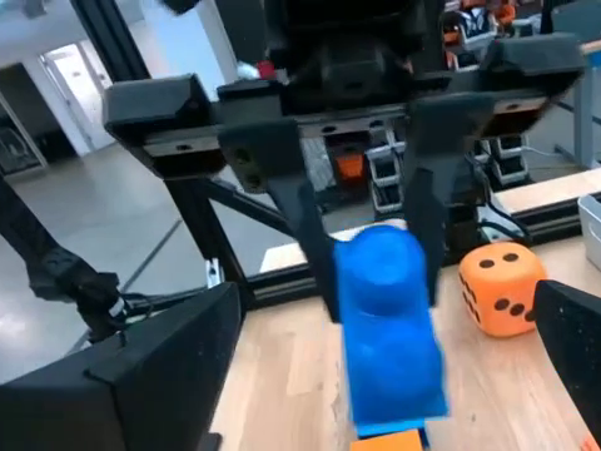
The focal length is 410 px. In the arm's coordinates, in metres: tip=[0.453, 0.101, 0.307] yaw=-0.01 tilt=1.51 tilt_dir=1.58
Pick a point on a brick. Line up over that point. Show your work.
Brick: at (385, 328)
Going straight down, the gripper lands at: (407, 365)
Offset right in the picture ≈ -0.004 m
Offset up in the picture ≈ 0.010 m
Picture right, in the arm's axes = (cos(yaw), sin(yaw)) = (cos(-0.01), sin(-0.01)) = (1.000, -0.010)
Picture up, in the arm's axes = (-sin(yaw), cos(yaw)) = (0.010, 1.000)
Move = offset right × picture right + offset up × picture up = -0.004 × (1.000, -0.010) + 0.010 × (0.010, 1.000) = (-0.004, 0.010) m
Target = tip + move = (0.453, 0.101) + (-0.004, 0.010) = (0.449, 0.111) m
Length of the move = √((-0.004)² + 0.010²) = 0.011 m
Already lined up (within 0.02 m)? 0.011 < 0.02, so yes
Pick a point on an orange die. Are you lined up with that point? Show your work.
Orange die: at (497, 288)
Going straight down, the gripper lands at: (407, 365)
Offset right in the picture ≈ 0.092 m
Offset up in the picture ≈ 0.273 m
Picture right, in the arm's axes = (cos(yaw), sin(yaw)) = (cos(-0.01), sin(-0.01)) = (1.000, -0.010)
Picture up, in the arm's axes = (-sin(yaw), cos(yaw)) = (0.010, 1.000)
Move = offset right × picture right + offset up × picture up = 0.092 × (1.000, -0.010) + 0.273 × (0.010, 1.000) = (0.095, 0.272) m
Target = tip + move = (0.453, 0.101) + (0.095, 0.272) = (0.548, 0.373) m
Length of the move = √(0.095² + 0.272²) = 0.288 m
Lined up (within 0.02 m)? 0.288 ≥ 0.02, so no
